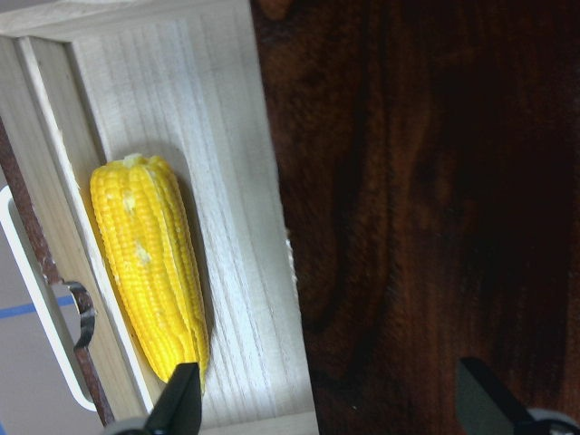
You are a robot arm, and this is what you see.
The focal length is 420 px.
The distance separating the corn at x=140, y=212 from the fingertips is sixteen centimetres.
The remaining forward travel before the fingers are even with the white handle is twelve centimetres.
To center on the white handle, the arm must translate left.
